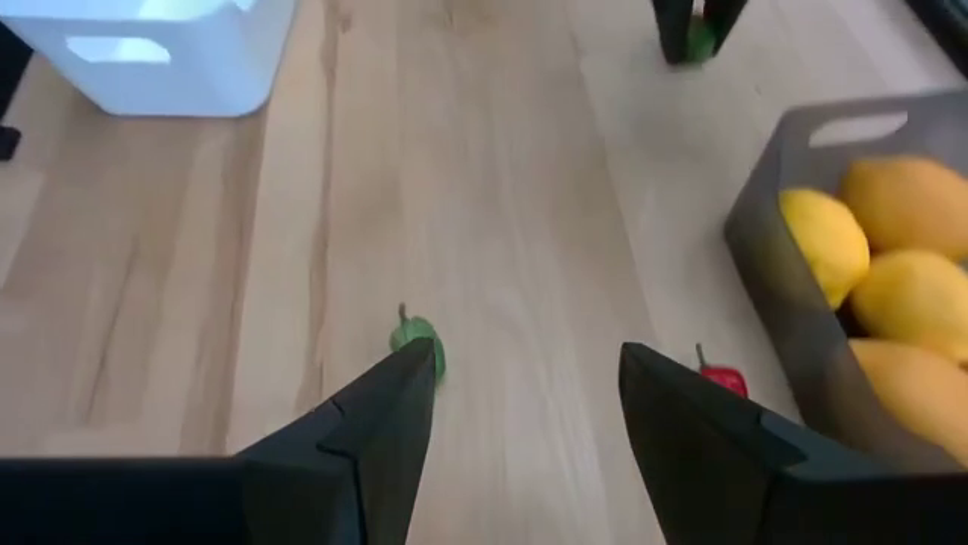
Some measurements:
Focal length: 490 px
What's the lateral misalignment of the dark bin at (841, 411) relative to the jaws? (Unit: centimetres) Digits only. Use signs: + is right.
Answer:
15.9
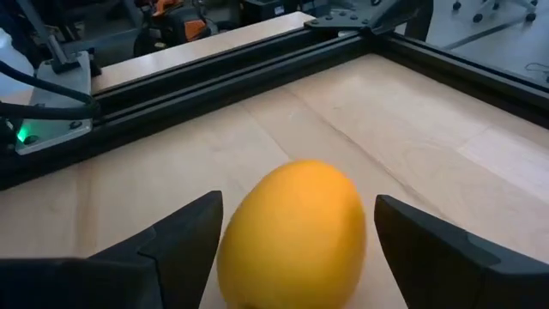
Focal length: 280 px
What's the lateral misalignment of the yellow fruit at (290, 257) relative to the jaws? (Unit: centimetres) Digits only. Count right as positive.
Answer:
-0.6
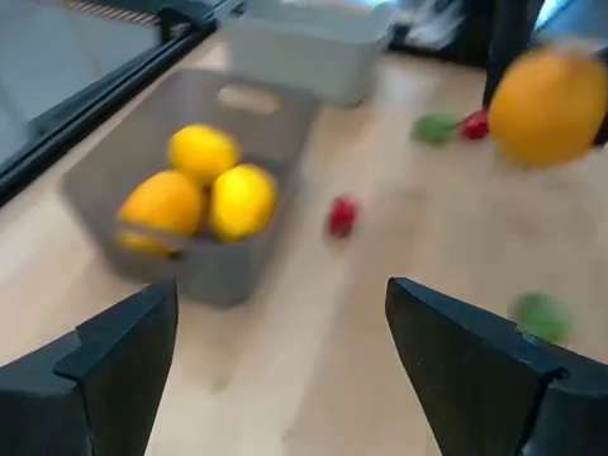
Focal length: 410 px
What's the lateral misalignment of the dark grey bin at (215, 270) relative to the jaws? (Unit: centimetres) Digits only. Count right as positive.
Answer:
-3.0
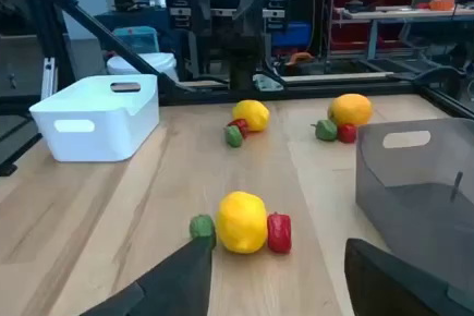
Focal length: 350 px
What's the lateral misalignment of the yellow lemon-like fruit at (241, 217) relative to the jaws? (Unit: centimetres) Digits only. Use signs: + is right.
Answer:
-1.6
